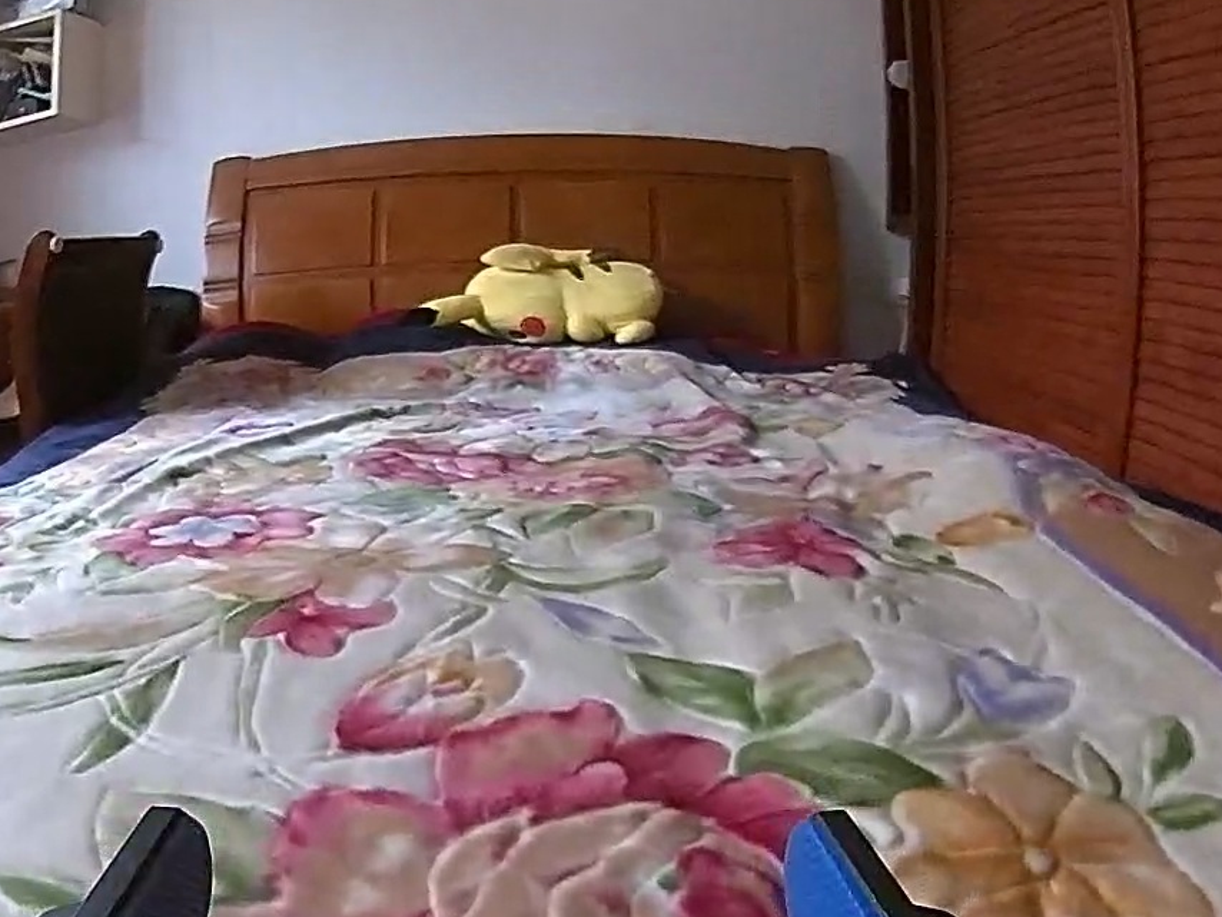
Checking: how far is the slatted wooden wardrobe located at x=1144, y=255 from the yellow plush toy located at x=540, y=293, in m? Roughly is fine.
1.1 meters
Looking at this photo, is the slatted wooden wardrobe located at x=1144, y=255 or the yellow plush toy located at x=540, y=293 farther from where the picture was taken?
The yellow plush toy
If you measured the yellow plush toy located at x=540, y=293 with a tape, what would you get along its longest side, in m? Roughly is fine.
0.4 meters
